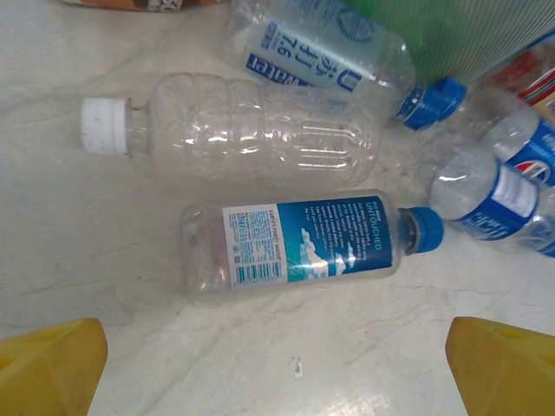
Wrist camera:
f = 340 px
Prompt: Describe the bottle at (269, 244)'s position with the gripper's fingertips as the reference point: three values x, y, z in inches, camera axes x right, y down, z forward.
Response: (-0.1, -0.7, 2.9)

